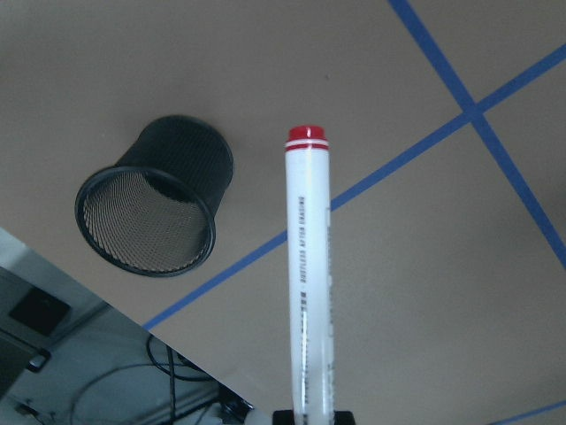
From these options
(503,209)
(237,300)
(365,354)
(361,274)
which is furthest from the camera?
(365,354)

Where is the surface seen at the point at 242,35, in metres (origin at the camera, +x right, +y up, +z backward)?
(-0.029, 0.129, -0.297)

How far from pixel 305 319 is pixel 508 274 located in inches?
13.65

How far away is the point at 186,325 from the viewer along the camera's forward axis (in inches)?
18.56

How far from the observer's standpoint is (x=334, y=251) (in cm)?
39.9

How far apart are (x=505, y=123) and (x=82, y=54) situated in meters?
0.329

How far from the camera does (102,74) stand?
319 millimetres

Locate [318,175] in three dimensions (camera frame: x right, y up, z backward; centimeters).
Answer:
(1.1, 1.2, -12.6)

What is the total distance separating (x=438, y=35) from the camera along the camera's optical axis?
0.287 m

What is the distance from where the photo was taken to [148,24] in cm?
29.7

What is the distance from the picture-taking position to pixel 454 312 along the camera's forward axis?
43.2 cm

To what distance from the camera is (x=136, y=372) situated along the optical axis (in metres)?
1.766

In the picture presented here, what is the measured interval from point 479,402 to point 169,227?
444mm

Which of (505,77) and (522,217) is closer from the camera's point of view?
(505,77)

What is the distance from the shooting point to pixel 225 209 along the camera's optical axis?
0.381 meters

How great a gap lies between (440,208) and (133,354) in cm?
164.1

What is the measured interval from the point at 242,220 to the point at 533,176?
0.830ft

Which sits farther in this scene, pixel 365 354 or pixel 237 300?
pixel 365 354

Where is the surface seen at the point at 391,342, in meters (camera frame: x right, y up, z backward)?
(0.122, -0.144, -0.463)

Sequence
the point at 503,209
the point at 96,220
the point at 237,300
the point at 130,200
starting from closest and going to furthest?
the point at 96,220 < the point at 130,200 < the point at 503,209 < the point at 237,300

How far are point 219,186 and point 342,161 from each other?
10.8cm

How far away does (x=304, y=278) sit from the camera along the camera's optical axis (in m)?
0.126
